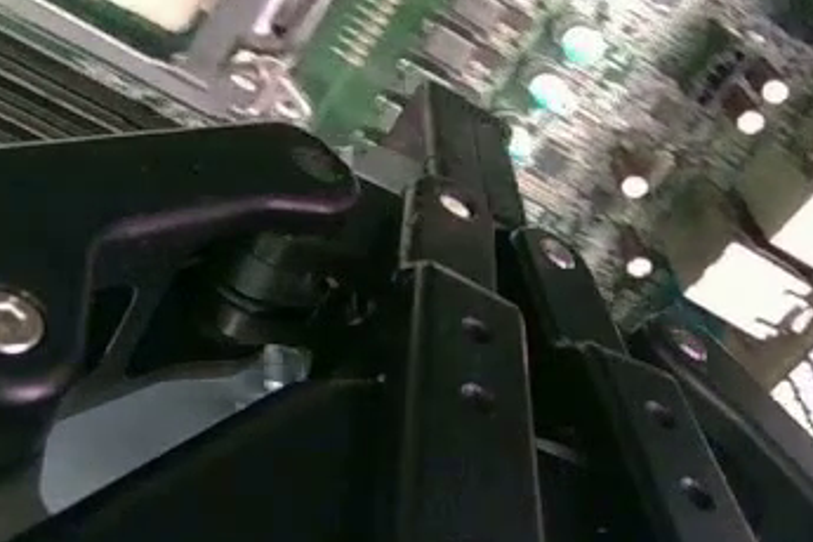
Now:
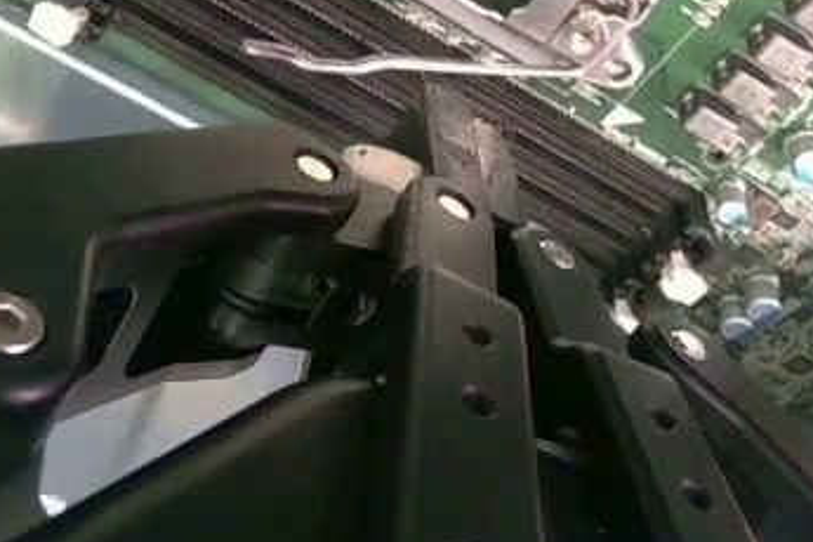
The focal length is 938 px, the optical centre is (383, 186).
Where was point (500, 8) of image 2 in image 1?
[163, 54]
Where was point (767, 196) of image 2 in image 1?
hidden
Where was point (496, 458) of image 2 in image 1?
on the gripper
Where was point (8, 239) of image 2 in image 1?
on the gripper
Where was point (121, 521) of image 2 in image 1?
on the gripper
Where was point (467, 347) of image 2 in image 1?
on the gripper
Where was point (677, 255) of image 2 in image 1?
hidden
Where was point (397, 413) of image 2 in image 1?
on the gripper
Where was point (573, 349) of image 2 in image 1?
on the gripper
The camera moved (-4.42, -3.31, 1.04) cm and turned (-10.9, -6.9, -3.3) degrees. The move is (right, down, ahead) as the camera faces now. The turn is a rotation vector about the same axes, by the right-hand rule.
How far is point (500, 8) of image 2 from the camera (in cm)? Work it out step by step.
Same point in image 1: (163, 54)
Lens distortion: small
Without the rotation = (163, 54) rotated by (10.9, 6.9, 3.3) degrees = (286, -140)
Disparity in x = 286 - 500 = -214 px
Pixels from centre = 286 - 383 = -97 px
Depth = (focal length * move right - pixels from centre * move ahead) / disparity = (938 * (-4.42) - (-97) * 1.04) / (-214) = (-4145.96 - (-100.88)) / (-214) = -4045.08 / (-214) = 18.9 cm
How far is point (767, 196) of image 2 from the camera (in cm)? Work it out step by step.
Same point in image 1: hidden, so can't triangulate
Depth ~ 21.3 cm
